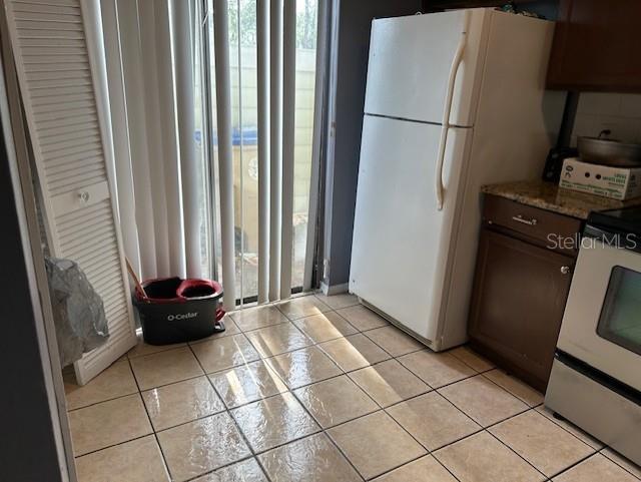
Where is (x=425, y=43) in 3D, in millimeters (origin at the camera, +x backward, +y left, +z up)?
(-2277, -496, 936)

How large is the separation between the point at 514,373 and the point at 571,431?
1.30 ft

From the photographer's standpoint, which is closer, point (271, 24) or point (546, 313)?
point (546, 313)

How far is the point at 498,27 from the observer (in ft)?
6.81

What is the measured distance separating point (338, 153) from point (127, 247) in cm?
132

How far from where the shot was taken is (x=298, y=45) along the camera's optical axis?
8.71 ft

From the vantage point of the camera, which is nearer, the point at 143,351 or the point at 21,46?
the point at 21,46

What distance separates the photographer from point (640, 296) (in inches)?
68.6

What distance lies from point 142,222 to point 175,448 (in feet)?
3.83

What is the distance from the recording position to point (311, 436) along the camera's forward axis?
75.6 inches

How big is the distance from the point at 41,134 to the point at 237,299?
1.46m

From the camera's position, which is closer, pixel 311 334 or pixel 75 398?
pixel 75 398

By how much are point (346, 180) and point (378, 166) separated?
1.23 ft

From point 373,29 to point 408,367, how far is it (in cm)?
179

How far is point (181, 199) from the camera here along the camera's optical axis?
2.56 meters

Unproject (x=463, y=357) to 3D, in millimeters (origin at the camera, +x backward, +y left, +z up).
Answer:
(-2541, -755, -615)

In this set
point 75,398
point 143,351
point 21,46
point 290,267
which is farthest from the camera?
point 290,267

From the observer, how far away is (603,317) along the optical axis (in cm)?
185

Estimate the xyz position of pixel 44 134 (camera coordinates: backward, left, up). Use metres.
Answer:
(-1.85, 1.07, 0.41)

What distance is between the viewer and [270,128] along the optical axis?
2.66 meters

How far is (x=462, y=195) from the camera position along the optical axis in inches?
89.7

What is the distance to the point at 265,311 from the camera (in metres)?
2.94

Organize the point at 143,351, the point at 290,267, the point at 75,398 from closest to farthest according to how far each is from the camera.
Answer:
the point at 75,398
the point at 143,351
the point at 290,267
